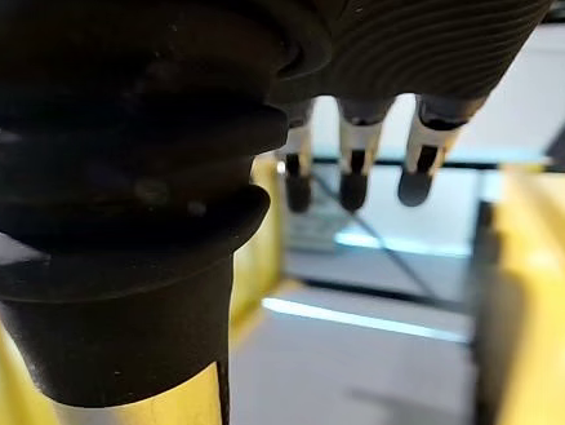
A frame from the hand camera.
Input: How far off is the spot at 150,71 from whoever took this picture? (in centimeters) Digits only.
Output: 5.3
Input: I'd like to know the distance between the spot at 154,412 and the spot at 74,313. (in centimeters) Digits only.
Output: 2.8
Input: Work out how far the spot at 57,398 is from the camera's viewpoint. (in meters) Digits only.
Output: 0.077
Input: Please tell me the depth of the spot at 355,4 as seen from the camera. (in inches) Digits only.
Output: 2.9
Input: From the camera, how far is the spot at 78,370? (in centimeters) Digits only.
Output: 7.3
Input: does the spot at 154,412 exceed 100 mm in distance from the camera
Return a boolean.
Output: False
